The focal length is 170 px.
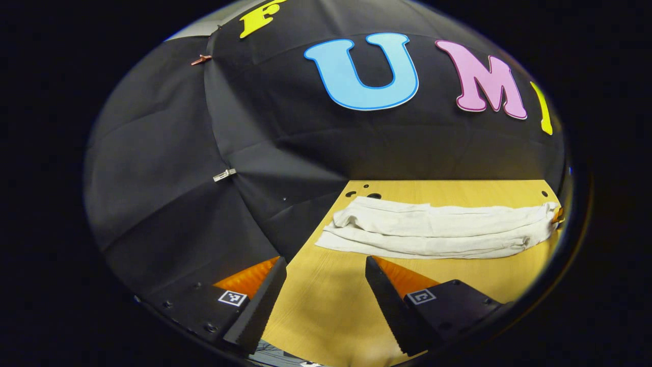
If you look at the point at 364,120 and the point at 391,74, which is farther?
the point at 364,120

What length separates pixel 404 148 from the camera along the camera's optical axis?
0.498 meters

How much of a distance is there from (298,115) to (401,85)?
14.37 inches

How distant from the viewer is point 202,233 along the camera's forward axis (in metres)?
0.477

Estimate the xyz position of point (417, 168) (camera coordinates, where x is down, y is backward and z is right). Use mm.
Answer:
(-77, -545, 350)

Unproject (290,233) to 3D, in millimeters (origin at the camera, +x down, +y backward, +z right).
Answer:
(263, -755, -170)

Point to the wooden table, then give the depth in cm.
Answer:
(326, 306), 25.7 cm

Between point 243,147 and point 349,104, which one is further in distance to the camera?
point 243,147

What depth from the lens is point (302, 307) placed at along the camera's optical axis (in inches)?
10.26

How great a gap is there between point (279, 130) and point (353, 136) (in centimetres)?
29.4

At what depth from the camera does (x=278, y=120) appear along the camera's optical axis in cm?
56.5

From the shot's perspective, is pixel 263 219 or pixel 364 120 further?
pixel 263 219

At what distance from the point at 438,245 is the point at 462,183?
1.277 feet

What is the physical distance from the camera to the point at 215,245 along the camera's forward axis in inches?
20.25

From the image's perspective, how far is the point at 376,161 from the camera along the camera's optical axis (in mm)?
596

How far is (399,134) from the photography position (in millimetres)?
463

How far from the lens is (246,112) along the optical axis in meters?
0.561

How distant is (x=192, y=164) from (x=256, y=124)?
32.0 centimetres
